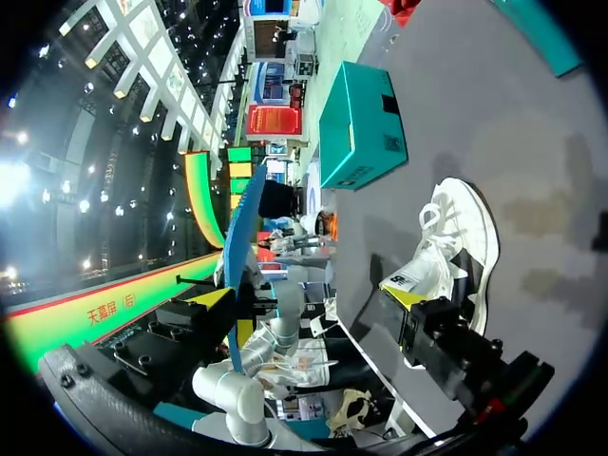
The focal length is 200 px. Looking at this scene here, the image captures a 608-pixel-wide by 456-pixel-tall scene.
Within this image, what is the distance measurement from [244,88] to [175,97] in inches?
138.06

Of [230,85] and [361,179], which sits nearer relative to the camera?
[361,179]

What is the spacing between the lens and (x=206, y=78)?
617.4 centimetres

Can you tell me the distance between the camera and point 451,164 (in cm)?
28.2

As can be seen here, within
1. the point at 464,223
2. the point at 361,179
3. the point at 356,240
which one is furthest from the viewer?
the point at 356,240

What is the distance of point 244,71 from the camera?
23.805 ft

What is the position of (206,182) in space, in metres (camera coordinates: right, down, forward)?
(-3.787, -1.326, 6.770)

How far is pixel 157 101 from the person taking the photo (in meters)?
4.034

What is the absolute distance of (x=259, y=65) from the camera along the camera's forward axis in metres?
6.330

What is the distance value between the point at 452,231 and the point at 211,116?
9102 mm

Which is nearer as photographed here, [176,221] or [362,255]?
[362,255]

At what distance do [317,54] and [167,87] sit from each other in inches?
190.15

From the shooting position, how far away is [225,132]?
7.650 m

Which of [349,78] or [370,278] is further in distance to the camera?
[370,278]

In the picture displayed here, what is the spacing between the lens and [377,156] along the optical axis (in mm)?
419

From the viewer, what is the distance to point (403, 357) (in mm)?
379

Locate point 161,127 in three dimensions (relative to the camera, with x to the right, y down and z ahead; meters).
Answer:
(-4.790, -2.950, 4.768)

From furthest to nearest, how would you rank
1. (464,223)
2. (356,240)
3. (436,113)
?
1. (356,240)
2. (436,113)
3. (464,223)

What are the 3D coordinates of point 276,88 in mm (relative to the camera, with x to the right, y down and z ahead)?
(-1193, -4934, 6478)

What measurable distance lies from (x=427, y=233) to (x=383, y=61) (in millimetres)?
548

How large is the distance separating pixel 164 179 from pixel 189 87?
11.748 feet

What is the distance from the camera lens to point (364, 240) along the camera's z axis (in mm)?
687

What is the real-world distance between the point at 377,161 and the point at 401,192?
0.095 meters
